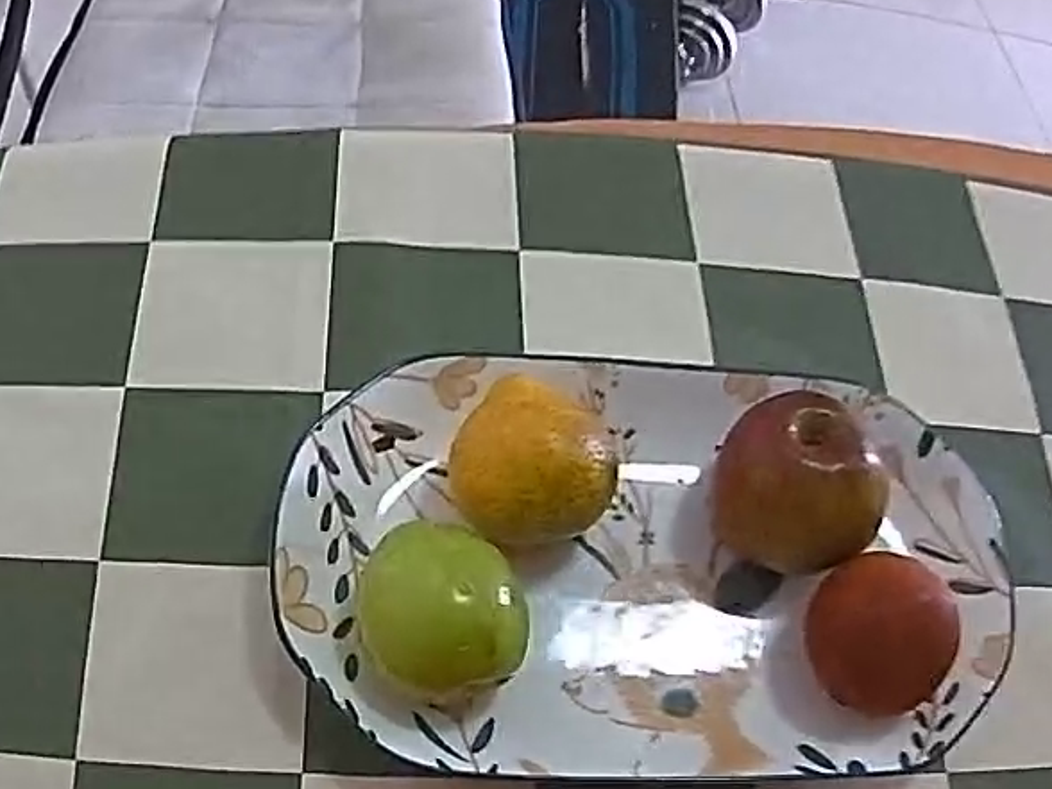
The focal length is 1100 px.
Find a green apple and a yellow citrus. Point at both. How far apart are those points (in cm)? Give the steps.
Green apple: pixel (441, 605), depth ≈ 33.1 cm
Yellow citrus: pixel (534, 462), depth ≈ 34.7 cm
Difference in the image plane ≈ 5.4 cm
Depth difference = 34.7 − 33.1 = 1.6 cm
Distance = √(difference in the image plane² + depth difference²) = √(5.4² + 1.6²) = 5.6 cm
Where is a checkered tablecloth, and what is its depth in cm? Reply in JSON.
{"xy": [2, 462], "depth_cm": 41.4}
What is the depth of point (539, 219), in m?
0.46
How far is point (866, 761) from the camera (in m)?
0.34
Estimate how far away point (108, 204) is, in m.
0.47
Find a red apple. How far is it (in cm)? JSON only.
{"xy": [798, 483], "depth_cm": 34.2}
